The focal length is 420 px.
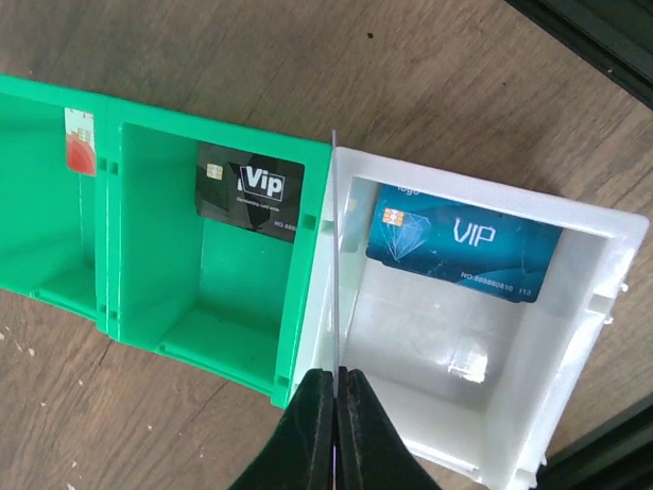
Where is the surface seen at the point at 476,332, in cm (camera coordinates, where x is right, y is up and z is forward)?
(9.3, -5.4, 25.5)

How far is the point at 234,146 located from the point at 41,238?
21.9 centimetres

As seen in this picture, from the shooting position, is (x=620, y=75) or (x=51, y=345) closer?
(x=620, y=75)

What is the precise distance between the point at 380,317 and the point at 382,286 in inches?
0.87

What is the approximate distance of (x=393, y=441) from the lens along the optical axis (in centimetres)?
6.1

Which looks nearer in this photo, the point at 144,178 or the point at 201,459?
the point at 144,178

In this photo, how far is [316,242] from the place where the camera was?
189 millimetres

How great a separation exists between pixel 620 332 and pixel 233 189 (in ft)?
0.784

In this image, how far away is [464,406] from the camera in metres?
0.272

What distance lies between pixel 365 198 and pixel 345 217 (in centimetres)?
3.6

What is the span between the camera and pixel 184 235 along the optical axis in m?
0.280

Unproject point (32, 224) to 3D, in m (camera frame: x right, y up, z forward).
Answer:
(-0.218, 0.015, 0.305)

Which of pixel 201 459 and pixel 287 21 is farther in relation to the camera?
pixel 201 459

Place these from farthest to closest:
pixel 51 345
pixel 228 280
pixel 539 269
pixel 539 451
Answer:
pixel 51 345 → pixel 228 280 → pixel 539 269 → pixel 539 451

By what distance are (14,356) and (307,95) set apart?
0.422 metres

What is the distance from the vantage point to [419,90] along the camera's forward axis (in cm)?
23.0

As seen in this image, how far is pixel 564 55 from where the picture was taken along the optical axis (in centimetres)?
20.2

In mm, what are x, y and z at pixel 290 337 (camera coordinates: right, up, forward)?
(-18, -46, 208)

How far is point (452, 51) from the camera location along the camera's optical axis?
219 millimetres

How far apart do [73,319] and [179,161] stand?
0.232 metres

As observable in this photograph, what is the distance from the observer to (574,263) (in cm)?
17.7

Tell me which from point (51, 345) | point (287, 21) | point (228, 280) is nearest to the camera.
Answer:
point (287, 21)

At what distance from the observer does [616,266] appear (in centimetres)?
15.0
